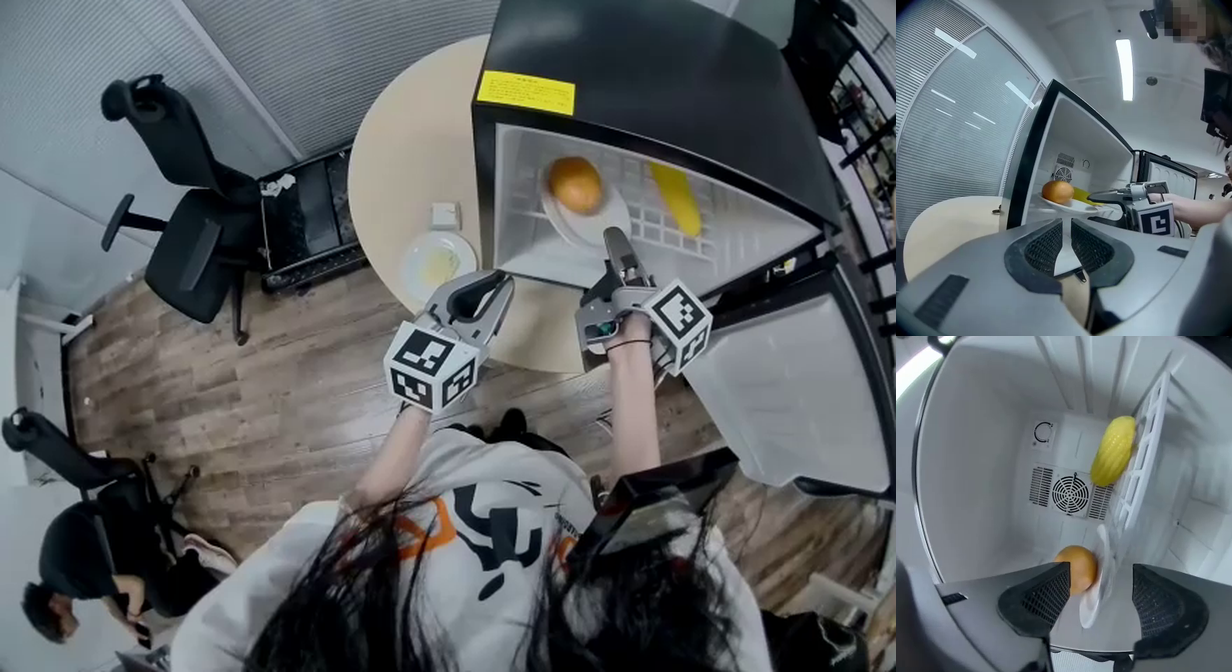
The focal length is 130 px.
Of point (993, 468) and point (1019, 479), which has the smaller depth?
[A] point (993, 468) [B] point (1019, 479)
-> A
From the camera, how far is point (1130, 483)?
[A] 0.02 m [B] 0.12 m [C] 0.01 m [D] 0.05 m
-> B
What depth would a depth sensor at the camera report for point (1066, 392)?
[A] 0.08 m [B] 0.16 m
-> B
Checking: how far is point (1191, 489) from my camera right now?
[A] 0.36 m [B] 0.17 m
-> B
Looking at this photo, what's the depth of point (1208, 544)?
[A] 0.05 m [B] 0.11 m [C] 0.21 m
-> B
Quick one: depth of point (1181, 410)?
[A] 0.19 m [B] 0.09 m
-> B
